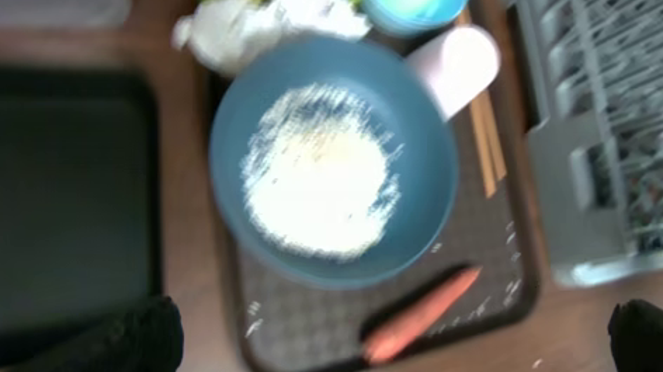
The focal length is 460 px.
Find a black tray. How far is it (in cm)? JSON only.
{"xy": [41, 202], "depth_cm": 30.9}
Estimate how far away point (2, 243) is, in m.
0.295
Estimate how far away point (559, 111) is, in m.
0.469
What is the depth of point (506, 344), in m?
0.442
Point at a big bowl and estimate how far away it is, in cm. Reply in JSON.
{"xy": [330, 162], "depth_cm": 40.1}
